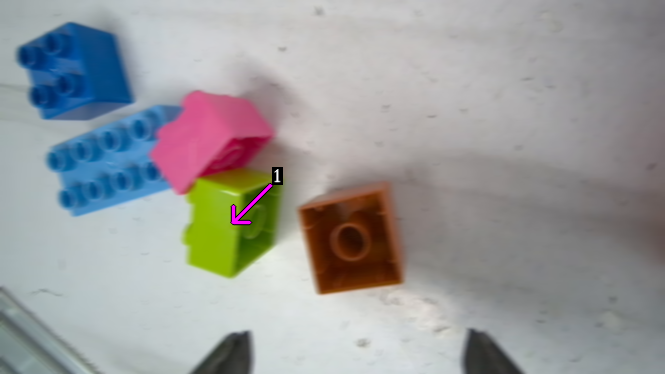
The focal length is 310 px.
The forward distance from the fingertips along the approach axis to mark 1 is 0.03 m.
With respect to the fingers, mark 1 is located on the left.
